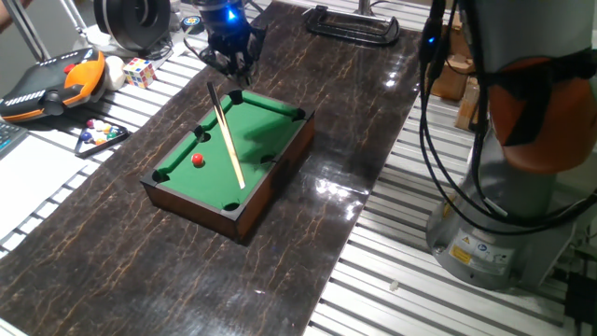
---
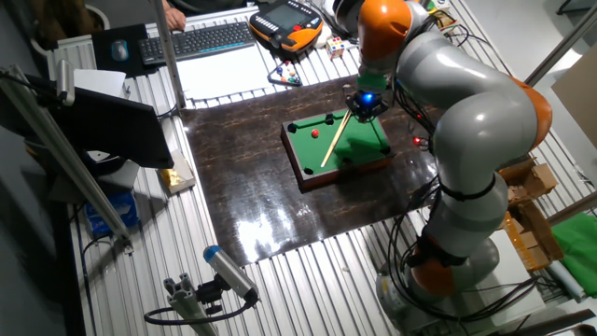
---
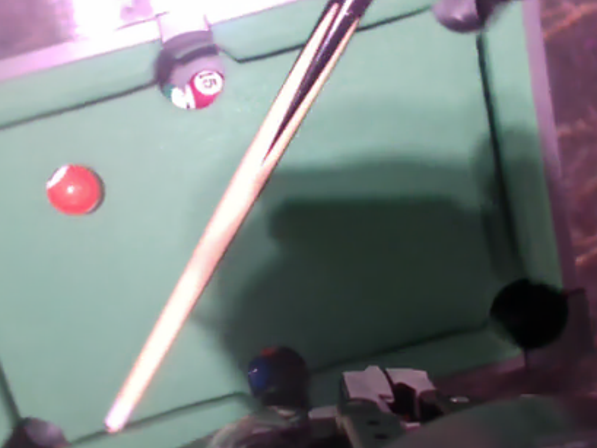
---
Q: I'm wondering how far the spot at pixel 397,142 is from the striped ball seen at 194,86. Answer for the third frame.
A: 11.5 cm
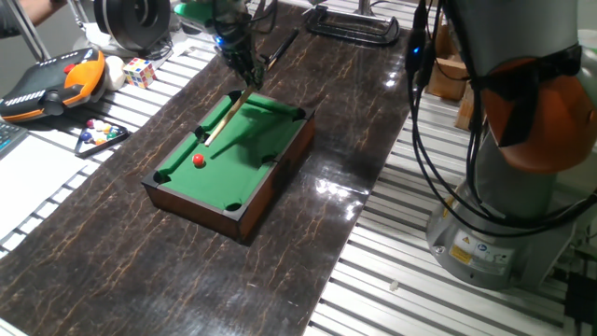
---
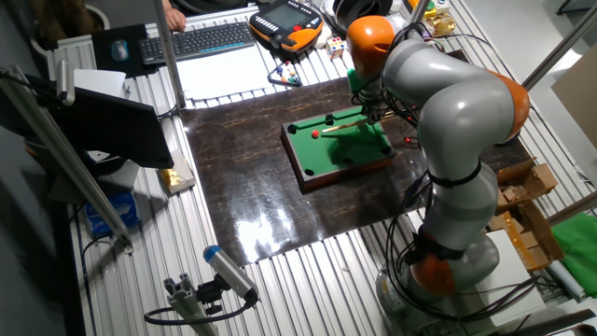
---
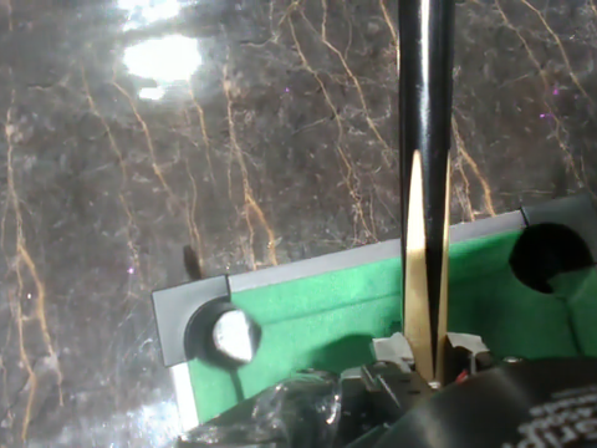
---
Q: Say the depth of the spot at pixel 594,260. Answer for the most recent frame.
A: I'd estimate 28.5 cm.
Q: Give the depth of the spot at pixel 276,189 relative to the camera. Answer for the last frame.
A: 37.4 cm from the camera.
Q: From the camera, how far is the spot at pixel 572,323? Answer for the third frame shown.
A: Around 37.0 cm.
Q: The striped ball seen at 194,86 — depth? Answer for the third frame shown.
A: Estimated at 36.3 cm.
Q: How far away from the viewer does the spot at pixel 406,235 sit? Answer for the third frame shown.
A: Its depth is about 36.9 cm.
